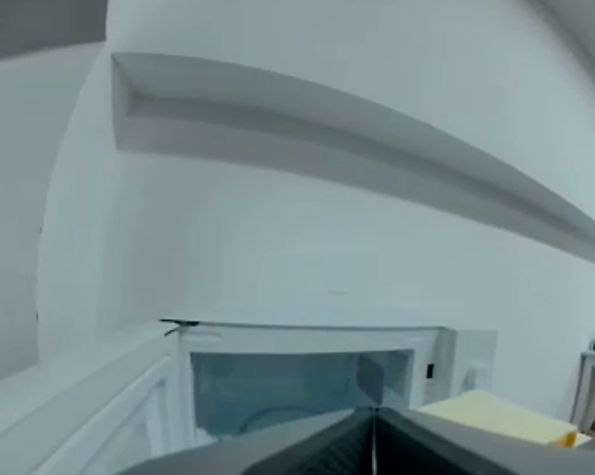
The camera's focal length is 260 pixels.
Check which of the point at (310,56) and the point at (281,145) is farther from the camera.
the point at (281,145)
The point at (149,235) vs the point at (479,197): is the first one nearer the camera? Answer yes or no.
yes
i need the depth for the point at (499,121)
Somewhere near 65 cm.
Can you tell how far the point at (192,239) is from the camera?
Depth: 61 cm.
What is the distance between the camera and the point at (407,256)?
Looks like 69 cm.
